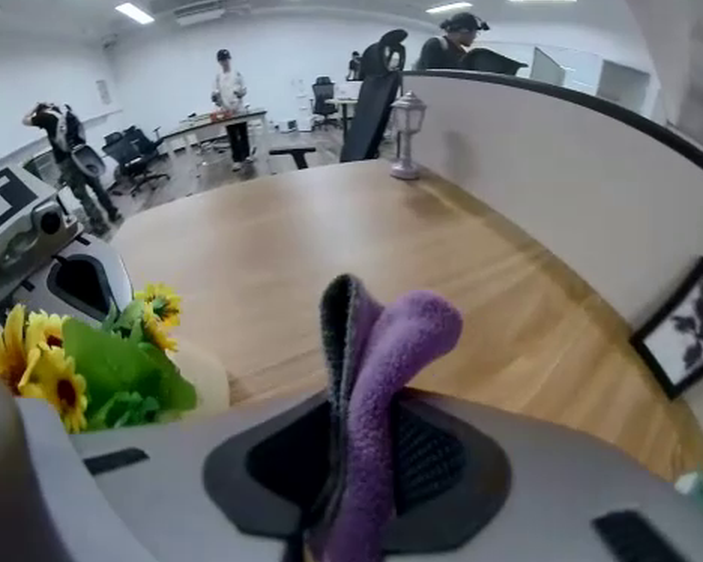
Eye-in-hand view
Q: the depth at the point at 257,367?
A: 20.1 cm
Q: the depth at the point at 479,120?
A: 34.4 cm
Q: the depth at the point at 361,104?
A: 80.0 cm
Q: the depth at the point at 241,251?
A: 31.9 cm
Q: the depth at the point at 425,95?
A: 44.0 cm
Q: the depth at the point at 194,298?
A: 26.0 cm
